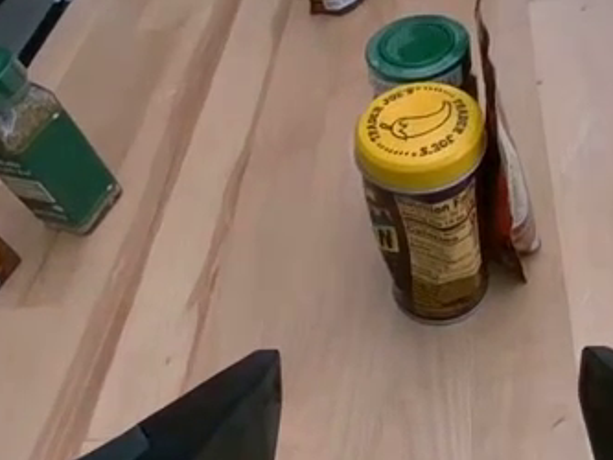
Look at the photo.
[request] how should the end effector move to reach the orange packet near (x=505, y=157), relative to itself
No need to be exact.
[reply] 0.04 metres to the right; 0.02 metres up; 0.14 metres forward
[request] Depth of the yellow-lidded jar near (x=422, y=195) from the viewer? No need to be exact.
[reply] 0.22 metres
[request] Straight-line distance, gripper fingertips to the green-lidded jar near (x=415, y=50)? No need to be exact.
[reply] 0.18 metres
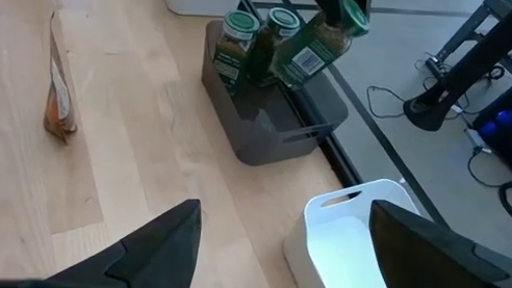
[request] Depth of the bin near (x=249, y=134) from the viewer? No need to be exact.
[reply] 0.40 metres
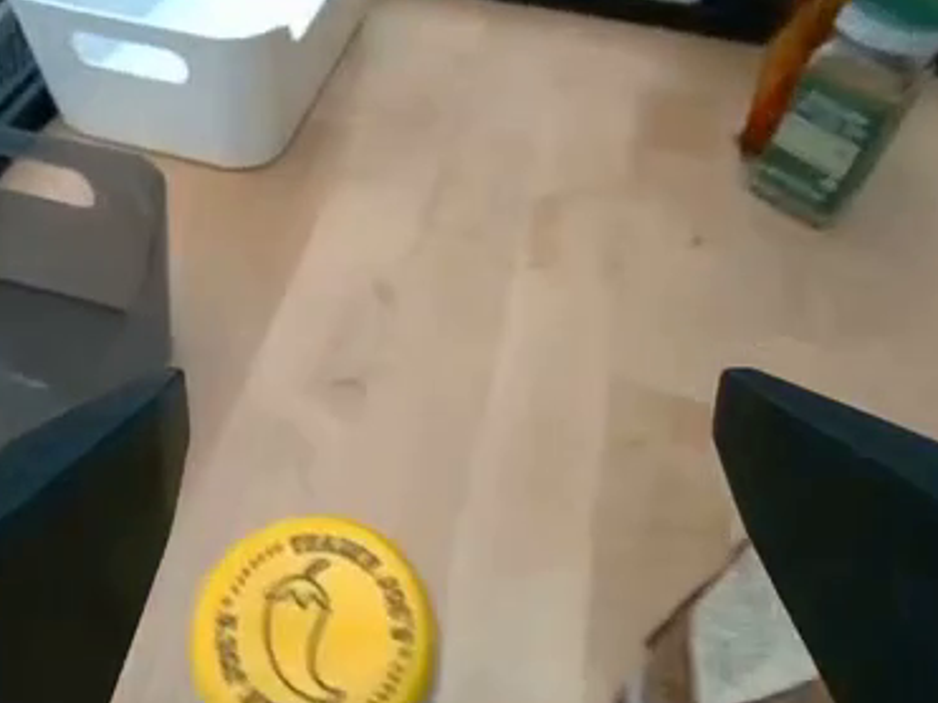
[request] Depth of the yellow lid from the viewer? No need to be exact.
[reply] 0.16 metres
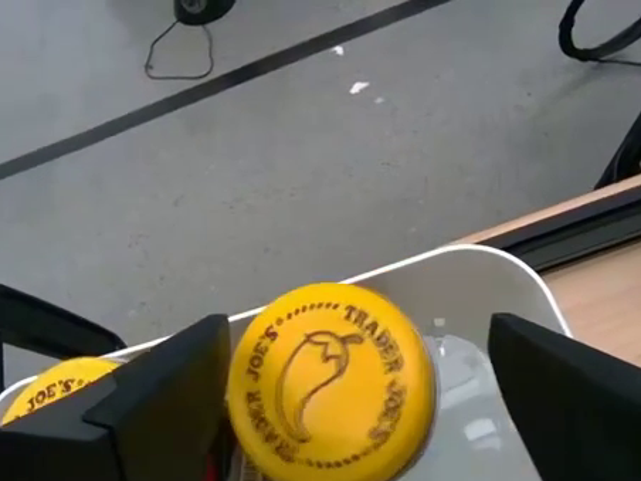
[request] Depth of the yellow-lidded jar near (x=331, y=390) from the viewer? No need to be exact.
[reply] 0.10 metres
